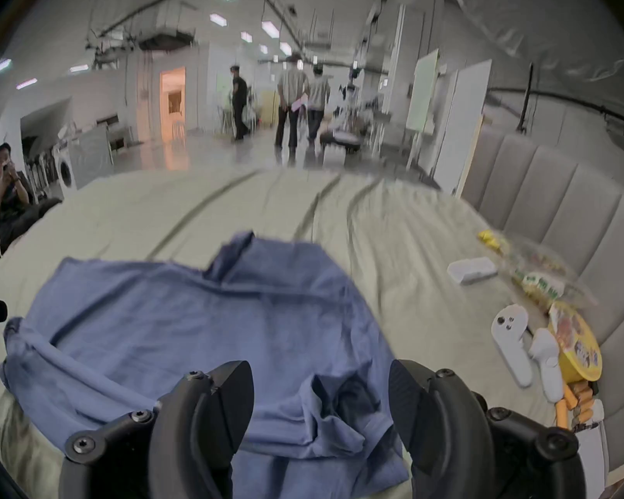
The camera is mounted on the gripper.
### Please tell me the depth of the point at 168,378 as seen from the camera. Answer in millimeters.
184 millimeters

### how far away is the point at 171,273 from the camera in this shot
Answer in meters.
0.308 meters

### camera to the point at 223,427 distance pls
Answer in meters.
0.064 meters

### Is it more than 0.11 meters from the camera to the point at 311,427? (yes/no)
yes

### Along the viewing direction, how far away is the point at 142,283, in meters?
0.286 meters

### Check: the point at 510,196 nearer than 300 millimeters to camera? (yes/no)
no

